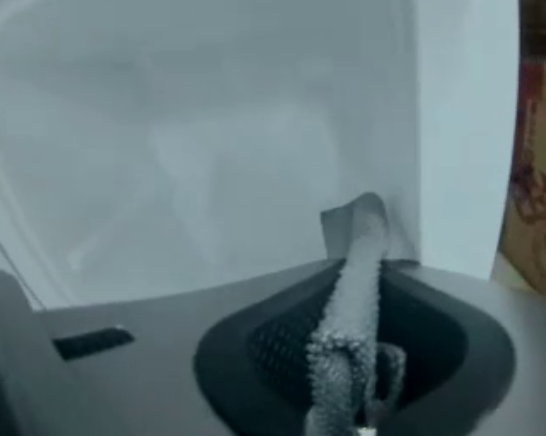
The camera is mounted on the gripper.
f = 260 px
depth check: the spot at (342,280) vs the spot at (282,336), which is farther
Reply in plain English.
Of the pair the spot at (342,280) and the spot at (282,336), the one farther out is the spot at (342,280).
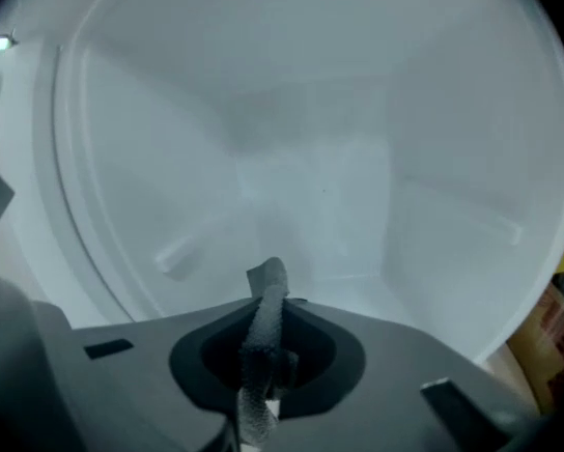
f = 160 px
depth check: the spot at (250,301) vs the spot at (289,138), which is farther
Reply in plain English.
Of the pair the spot at (250,301) and the spot at (289,138), the one farther out is the spot at (289,138).
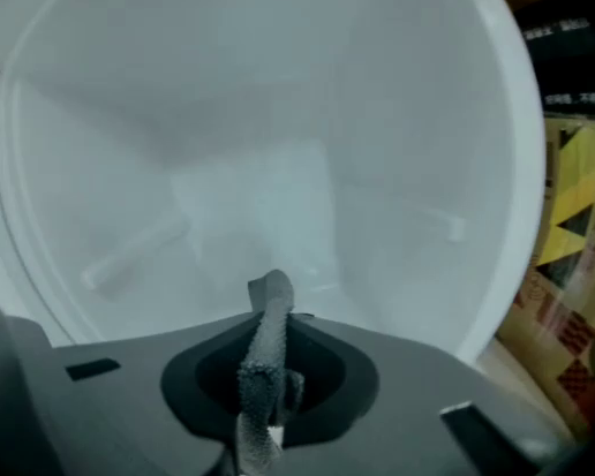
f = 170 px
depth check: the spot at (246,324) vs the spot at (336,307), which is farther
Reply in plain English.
Of the pair the spot at (246,324) and the spot at (336,307), the one farther out is the spot at (336,307).
